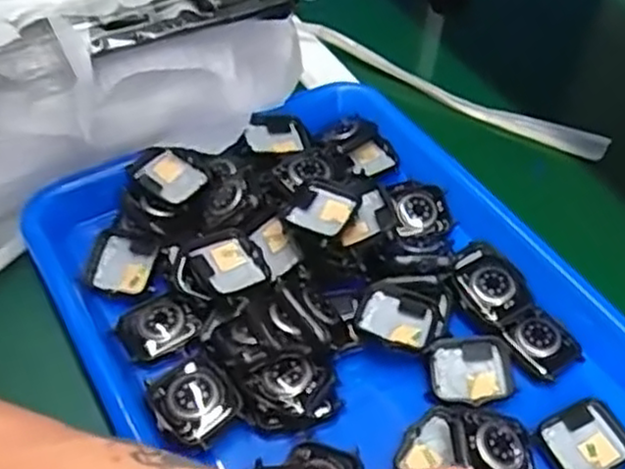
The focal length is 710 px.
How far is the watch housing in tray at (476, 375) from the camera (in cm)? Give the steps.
Edge pixels: (428, 371), (511, 371)
Real size ≈ 4.5 cm
Size in the image = 511 − 428 = 83 px
Depth = focal length × real size ÷ size in the image = 710 × 4.5 ÷ 83 = 38.5 cm
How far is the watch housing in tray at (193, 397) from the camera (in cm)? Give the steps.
Edge pixels: (157, 426), (233, 383)
Real size ≈ 4.3 cm
Size in the image = √((233 − 157)² + (426 − 383)²) = 87 px
Depth = focal length × real size ÷ size in the image = 710 × 4.3 ÷ 87 = 35.1 cm
